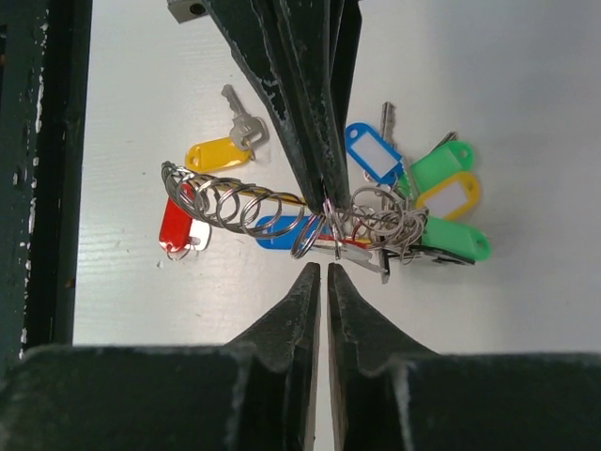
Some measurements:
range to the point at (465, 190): 9 inches
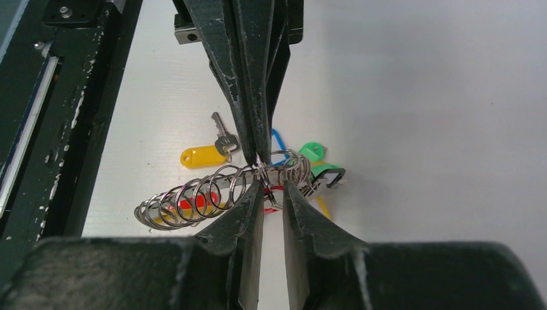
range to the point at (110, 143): 12 inches
